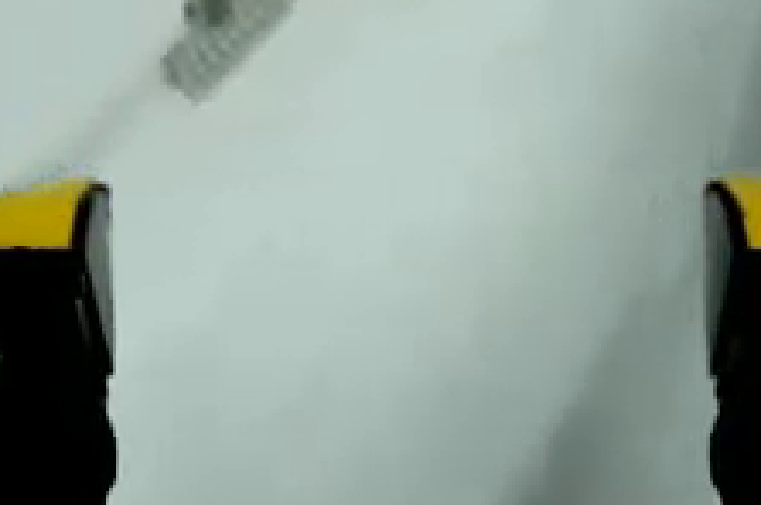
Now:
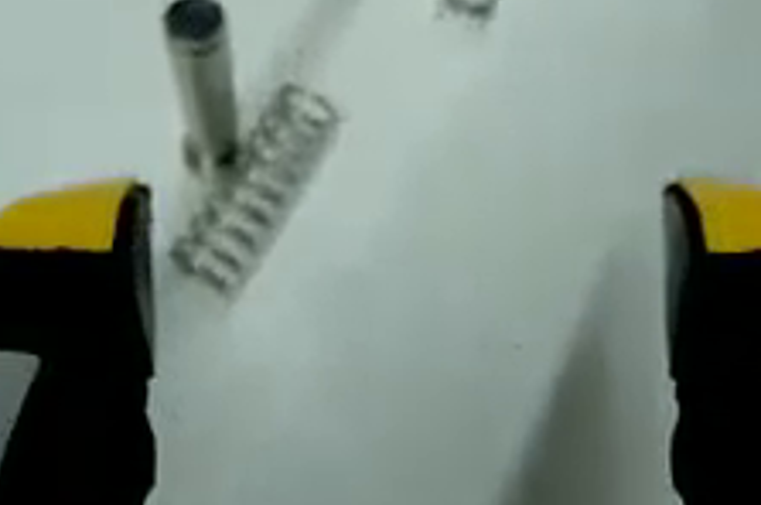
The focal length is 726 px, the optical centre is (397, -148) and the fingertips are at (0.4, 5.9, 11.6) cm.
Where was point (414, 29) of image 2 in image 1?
out of view
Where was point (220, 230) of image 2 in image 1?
[199, 58]
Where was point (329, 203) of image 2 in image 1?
[278, 57]
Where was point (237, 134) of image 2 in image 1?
out of view
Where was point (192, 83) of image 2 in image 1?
out of view
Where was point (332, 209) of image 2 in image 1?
[278, 56]
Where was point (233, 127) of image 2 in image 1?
out of view
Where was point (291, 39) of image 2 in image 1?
out of view
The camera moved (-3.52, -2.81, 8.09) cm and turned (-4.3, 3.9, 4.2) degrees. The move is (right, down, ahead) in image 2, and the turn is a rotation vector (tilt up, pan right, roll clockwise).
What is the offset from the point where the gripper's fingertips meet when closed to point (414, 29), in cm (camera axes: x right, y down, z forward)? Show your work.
In image 1: out of view, so can't triangulate
Depth by eye ~ 19.2 cm
Right of the camera = (x - centre x) * depth / focal length = (414 - 397) * 19.2 / 726 = 0.4 cm
Down from the camera = (y - centre y) * depth / focal length = (29 - (-148)) * 19.2 / 726 = 4.7 cm
Offset = (right, down, depth) - fingertips = (0.4, 4.7, 19.2) - (0.4, 5.9, 11.6) = (0.0, -1.2, 7.6) cm
Between the fingers? no
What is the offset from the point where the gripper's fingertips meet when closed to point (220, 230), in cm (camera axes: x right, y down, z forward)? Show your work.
In image 1: (199, 58)
Lens distortion: too large to triangulate
Depth by eye ~ 14.2 cm
Right of the camera ~ -3.9 cm
Down from the camera ~ 8.4 cm
Offset = (right, down, depth) - fingertips = (-3.9, 8.4, 14.2) - (0.4, 5.9, 11.6) = (-4.3, 2.5, 2.6) cm
Between the fingers? no
